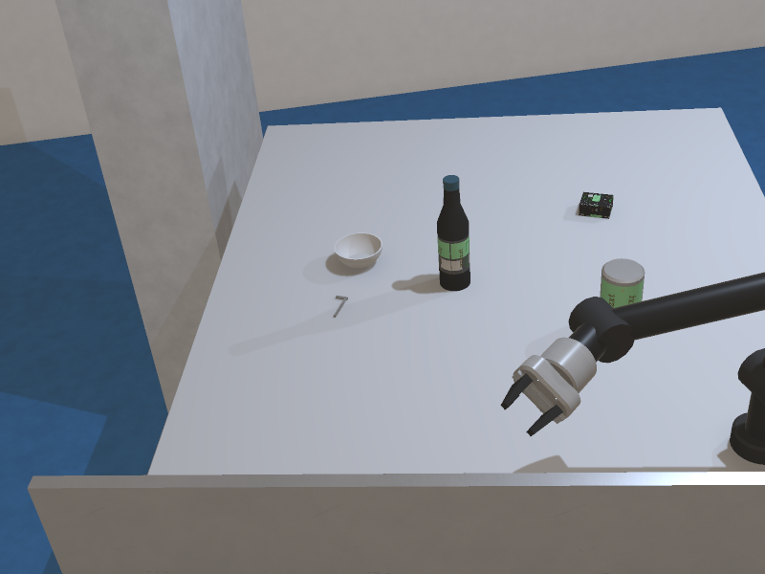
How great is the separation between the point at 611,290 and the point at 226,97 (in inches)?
53.36

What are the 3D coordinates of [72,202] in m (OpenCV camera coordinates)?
(-1.299, -0.354, 4.131)

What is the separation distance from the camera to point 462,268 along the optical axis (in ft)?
6.16

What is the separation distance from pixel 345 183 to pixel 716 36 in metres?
3.21

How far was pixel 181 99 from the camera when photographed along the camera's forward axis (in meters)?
2.31

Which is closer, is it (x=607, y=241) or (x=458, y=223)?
(x=458, y=223)

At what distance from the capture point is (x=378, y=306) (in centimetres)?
188.5

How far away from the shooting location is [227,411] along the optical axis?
5.497 ft

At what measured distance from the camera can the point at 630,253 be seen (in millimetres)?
1966

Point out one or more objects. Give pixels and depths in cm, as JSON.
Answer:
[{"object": "bowl", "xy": [359, 249], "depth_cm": 203.3}, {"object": "box", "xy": [596, 205], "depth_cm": 206.5}]

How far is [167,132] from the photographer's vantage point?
2363 mm

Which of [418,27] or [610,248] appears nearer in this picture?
[610,248]

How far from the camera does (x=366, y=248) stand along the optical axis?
6.661 ft

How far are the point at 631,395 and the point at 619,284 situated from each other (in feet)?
0.66

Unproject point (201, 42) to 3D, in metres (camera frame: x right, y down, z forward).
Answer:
(-0.447, -0.603, 2.438)

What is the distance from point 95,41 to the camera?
7.344 feet

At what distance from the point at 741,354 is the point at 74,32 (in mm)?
1576
